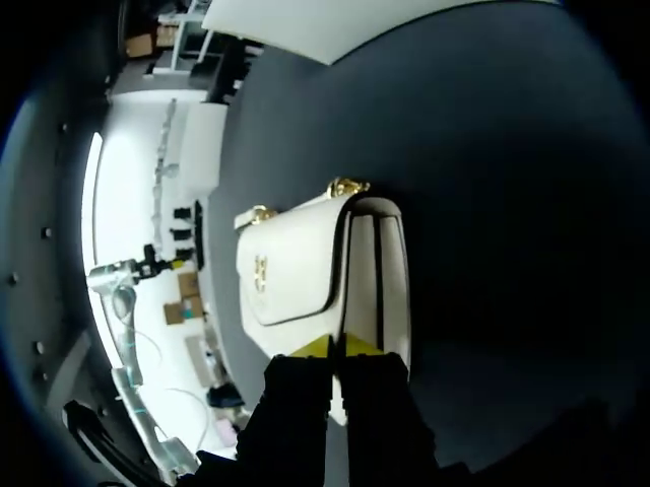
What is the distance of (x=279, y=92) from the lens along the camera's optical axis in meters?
0.262

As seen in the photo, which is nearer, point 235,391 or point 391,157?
point 391,157

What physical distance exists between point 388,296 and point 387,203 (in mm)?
59

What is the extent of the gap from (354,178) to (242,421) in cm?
443.6

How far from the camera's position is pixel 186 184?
1.794 feet

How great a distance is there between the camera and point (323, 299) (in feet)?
0.391

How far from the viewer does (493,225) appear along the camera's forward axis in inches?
3.61

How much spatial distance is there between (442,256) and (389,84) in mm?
134

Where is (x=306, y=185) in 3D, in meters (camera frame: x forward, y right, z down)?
(0.218, -0.031, -0.071)

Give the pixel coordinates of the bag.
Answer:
(305, 264)

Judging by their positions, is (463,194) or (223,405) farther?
(223,405)

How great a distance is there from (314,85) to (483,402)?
0.333m

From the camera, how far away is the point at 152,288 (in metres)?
2.128

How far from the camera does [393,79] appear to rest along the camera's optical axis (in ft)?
0.400

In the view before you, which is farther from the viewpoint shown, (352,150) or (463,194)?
(352,150)

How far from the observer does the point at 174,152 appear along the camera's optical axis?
7.412 ft

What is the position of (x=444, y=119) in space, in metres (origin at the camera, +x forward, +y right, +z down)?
(0.102, 0.067, -0.083)

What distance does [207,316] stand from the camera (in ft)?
8.145
